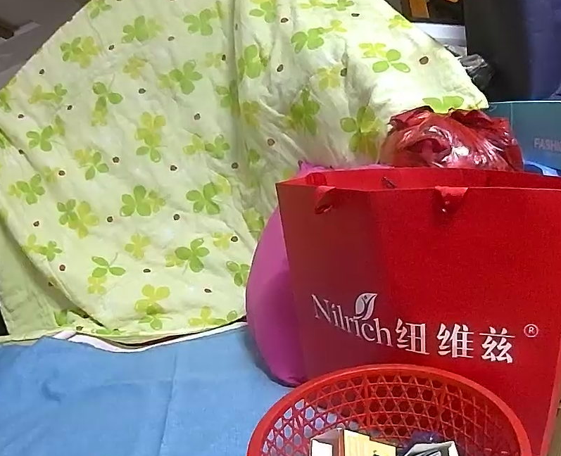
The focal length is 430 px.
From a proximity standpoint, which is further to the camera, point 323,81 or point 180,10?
point 180,10

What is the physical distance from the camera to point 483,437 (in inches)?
13.44

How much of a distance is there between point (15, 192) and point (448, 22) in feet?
4.853

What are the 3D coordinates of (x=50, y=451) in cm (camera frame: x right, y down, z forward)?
(-38.5, 34.0, 56.5)

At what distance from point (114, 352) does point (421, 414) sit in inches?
29.20

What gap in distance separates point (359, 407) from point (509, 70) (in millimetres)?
638

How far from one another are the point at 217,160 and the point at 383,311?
35.15 inches

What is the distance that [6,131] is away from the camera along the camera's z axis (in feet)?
3.851

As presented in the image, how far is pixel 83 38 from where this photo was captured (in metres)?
1.193

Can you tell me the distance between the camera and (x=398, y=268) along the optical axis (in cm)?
39.8

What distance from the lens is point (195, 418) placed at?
23.67 inches

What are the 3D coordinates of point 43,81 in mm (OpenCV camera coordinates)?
(-739, -516, 1192)

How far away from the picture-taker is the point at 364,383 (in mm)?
420

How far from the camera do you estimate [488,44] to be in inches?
28.30

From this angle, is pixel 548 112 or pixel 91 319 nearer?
pixel 548 112

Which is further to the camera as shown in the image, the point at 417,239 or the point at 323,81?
the point at 323,81

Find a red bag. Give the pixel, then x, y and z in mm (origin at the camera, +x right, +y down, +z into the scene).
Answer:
(428,273), at (136, 38, 383)

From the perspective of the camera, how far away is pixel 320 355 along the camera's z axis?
0.546 meters

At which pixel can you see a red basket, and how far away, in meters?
(386, 408), 0.420 meters
